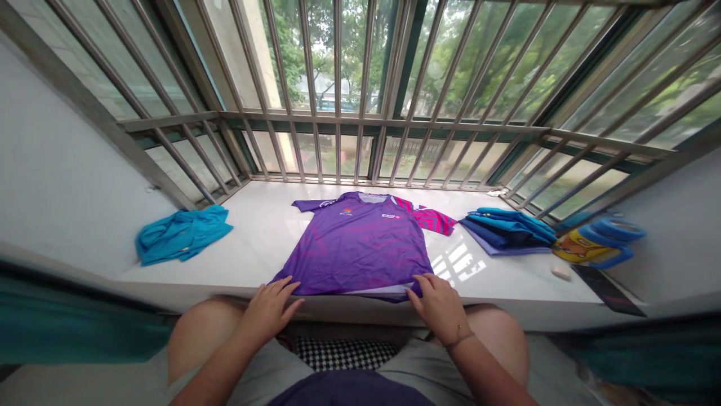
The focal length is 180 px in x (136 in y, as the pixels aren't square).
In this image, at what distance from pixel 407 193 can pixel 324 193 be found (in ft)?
1.56

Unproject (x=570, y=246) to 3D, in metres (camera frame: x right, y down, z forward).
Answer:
(0.742, 0.221, 0.599)

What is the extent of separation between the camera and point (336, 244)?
0.62 meters

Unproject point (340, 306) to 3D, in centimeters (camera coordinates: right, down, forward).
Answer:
(-5.8, 57.3, 69.4)

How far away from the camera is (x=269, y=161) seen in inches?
90.05

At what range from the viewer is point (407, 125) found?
2.485 ft

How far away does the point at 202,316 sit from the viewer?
0.43 m

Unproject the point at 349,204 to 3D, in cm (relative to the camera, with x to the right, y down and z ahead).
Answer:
(-3.1, 4.5, 83.7)

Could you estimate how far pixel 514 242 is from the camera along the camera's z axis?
0.59 m

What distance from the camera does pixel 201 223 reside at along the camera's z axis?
0.65 metres

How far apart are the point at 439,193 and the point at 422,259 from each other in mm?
555

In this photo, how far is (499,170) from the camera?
978 mm

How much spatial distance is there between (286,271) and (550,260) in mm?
892

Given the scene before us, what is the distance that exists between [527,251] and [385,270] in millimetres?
541

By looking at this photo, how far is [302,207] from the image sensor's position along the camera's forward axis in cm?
80.0

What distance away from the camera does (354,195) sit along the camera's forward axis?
35.20 inches
